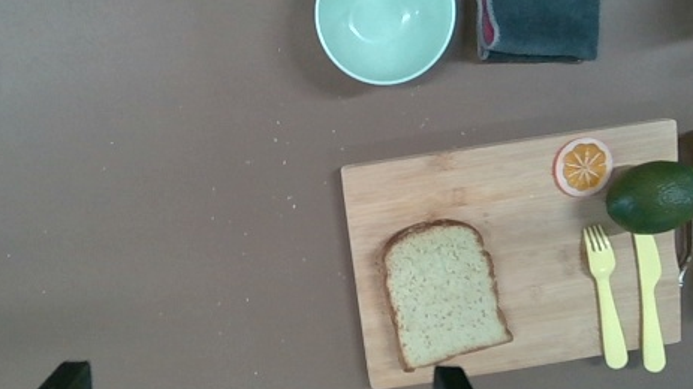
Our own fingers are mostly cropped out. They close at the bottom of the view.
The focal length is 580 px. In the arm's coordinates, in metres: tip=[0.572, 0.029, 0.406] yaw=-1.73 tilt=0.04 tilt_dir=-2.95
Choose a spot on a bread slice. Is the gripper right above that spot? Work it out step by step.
Bread slice: at (437, 262)
Where the gripper would land: (284, 164)
Offset right in the picture ≈ 0.146 m
Offset up in the picture ≈ -0.094 m
Picture right, in the arm's axes = (cos(yaw), sin(yaw)) = (cos(-1.73), sin(-1.73)) = (-0.159, -0.987)
Picture up, in the arm's axes = (-sin(yaw), cos(yaw)) = (0.987, -0.159)
Move = offset right * picture right + offset up * picture up = 0.146 * (-0.159, -0.987) + (-0.094) * (0.987, -0.159) = (-0.116, -0.129) m
New position = tip + move = (0.572, 0.029) + (-0.116, -0.129) = (0.456, -0.100) m
Length of the move = sqrt((-0.116)^2 + (-0.129)^2) = 0.173 m
Lined up (within 0.02 m)? 0.173 >= 0.02, so no
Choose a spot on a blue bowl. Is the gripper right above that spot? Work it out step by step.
Blue bowl: at (383, 0)
Where the gripper would land: (284, 164)
Offset right in the picture ≈ 0.094 m
Offset up in the picture ≈ 0.152 m
Picture right, in the arm's axes = (cos(yaw), sin(yaw)) = (cos(-1.73), sin(-1.73)) = (-0.159, -0.987)
Picture up, in the arm's axes = (-sin(yaw), cos(yaw)) = (0.987, -0.159)
Move = offset right * picture right + offset up * picture up = 0.094 * (-0.159, -0.987) + 0.152 * (0.987, -0.159) = (0.135, -0.117) m
New position = tip + move = (0.572, 0.029) + (0.135, -0.117) = (0.707, -0.088) m
Length of the move = sqrt(0.135^2 + (-0.117)^2) = 0.179 m
Lined up (within 0.02 m)? 0.179 >= 0.02, so no
